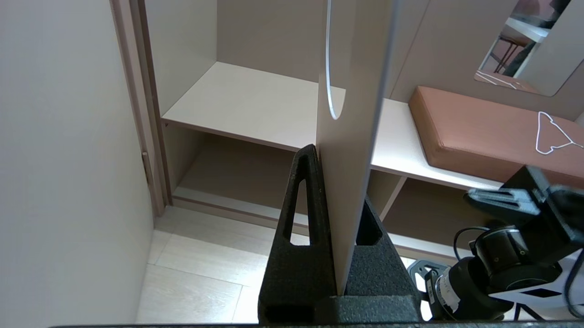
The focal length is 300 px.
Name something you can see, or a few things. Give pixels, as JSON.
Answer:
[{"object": "wire hanger", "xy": [552, 134]}, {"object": "sign", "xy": [353, 114]}, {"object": "brown cushion", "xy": [483, 132]}]

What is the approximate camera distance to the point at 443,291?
1.473 feet

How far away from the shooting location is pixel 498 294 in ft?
1.254

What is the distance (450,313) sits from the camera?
0.437 metres

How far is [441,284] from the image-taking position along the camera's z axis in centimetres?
45.7

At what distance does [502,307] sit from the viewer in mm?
393
